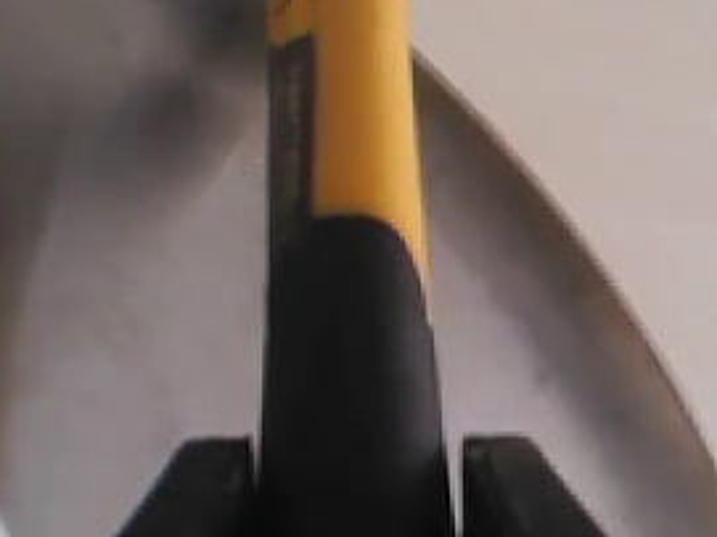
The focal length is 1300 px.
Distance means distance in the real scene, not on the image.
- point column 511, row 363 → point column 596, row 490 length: 2.6 centimetres
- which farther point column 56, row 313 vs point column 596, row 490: point column 596, row 490
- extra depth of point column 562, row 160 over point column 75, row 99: 9.6 centimetres
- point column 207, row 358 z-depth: 19.8 centimetres
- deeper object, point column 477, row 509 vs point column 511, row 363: point column 511, row 363
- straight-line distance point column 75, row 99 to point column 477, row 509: 13.3 centimetres
